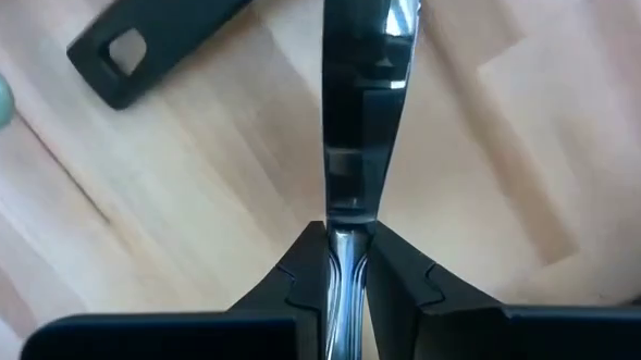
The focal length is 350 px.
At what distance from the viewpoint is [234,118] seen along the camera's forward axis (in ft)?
0.388

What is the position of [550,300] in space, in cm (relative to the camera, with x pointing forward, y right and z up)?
(12.5, 8.1, -4.3)

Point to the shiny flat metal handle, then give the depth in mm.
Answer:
(346, 208), 87 mm

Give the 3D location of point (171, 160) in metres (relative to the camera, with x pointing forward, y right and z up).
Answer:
(0.126, -0.053, 0.007)

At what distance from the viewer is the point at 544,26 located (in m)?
0.100

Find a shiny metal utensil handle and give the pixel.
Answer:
[354,115]

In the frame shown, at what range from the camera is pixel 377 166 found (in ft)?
0.263

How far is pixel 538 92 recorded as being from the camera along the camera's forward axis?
0.345 feet

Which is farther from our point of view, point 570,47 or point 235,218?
point 235,218

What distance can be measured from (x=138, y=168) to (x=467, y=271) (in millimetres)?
124

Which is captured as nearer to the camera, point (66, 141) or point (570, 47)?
point (570, 47)

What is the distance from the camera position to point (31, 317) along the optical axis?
0.515 ft

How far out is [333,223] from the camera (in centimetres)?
8.9

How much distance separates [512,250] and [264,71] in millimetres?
102

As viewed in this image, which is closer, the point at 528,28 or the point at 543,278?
the point at 528,28

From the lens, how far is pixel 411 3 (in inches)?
2.64

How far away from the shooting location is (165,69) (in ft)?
0.371

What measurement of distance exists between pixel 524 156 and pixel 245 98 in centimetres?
9.1

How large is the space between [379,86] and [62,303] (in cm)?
16.6
